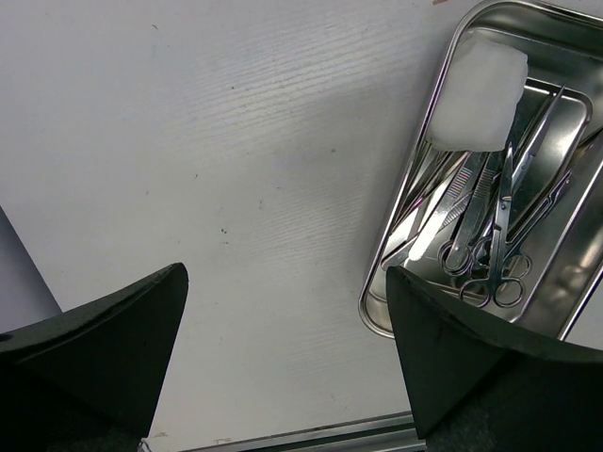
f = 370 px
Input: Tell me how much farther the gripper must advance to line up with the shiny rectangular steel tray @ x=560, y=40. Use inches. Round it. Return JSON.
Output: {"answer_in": 7}
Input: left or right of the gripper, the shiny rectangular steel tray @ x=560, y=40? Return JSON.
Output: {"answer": "right"}
